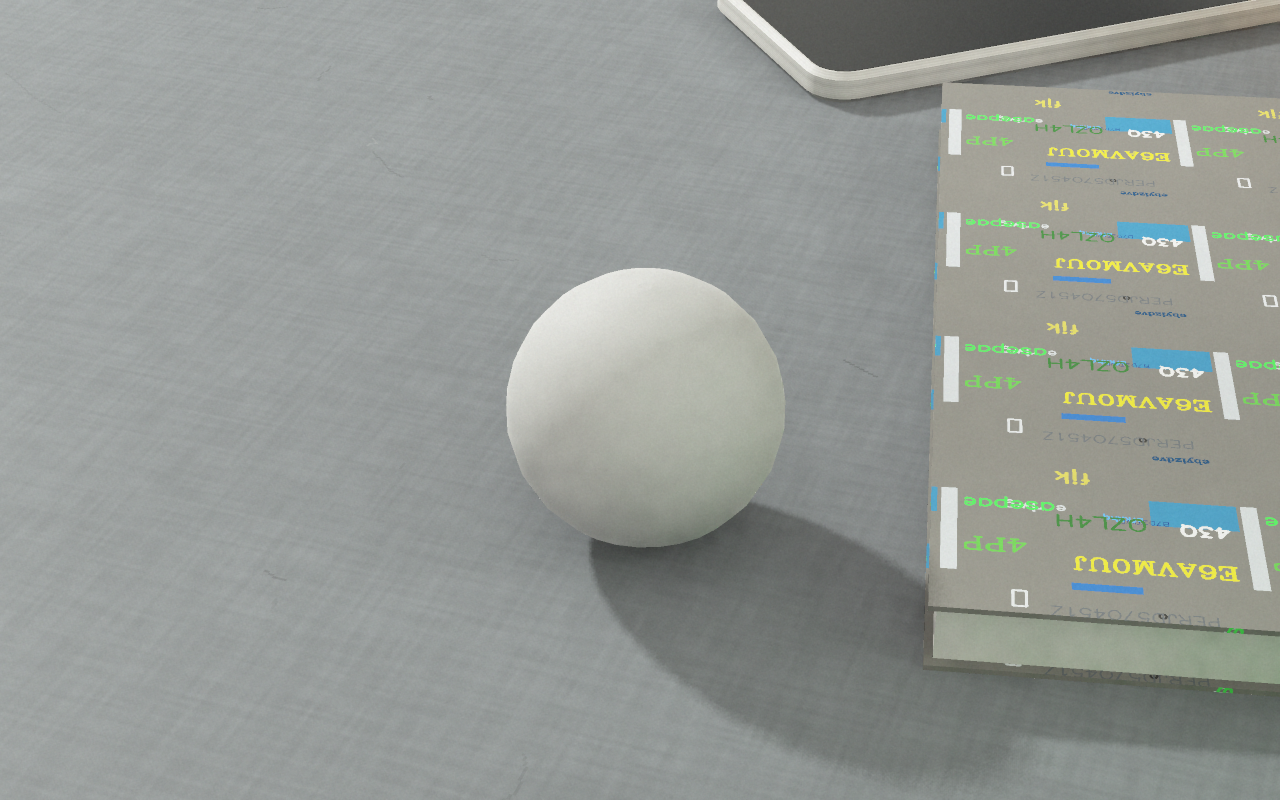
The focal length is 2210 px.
### Give me the depth of the surface at (1241, 457).
A. 19.7 centimeters
B. 39.0 centimeters
C. 151.7 centimeters
D. 76.9 centimeters
B

### Find the distance between the surface at (1276, 622) and the camera.
A. 35.1 centimeters
B. 54.9 centimeters
A

### Which is nearer in depth, the surface at (217, 130) or the surface at (731, 529)?
A. the surface at (731, 529)
B. the surface at (217, 130)
A

### What's the range from the camera to the ball at pixel (645, 407)?
A. 36.0 centimeters
B. 56.7 centimeters
A

